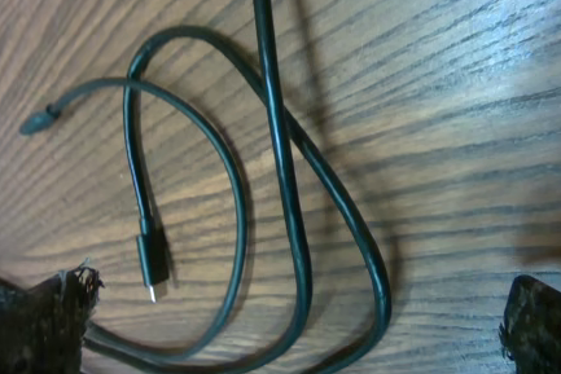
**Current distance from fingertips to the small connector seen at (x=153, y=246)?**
about 114 mm

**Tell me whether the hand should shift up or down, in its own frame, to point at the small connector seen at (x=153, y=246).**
down

